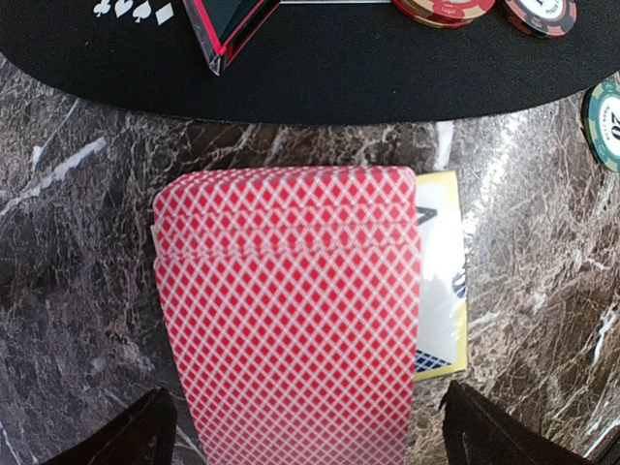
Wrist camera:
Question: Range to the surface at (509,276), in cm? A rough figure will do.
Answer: 11 cm.

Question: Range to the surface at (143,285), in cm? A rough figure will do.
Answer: 12 cm.

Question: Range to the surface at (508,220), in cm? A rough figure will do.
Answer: 10 cm.

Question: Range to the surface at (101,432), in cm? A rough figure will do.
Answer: 6 cm.

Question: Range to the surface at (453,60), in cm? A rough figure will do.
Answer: 9 cm.

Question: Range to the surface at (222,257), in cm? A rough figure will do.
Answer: 8 cm.

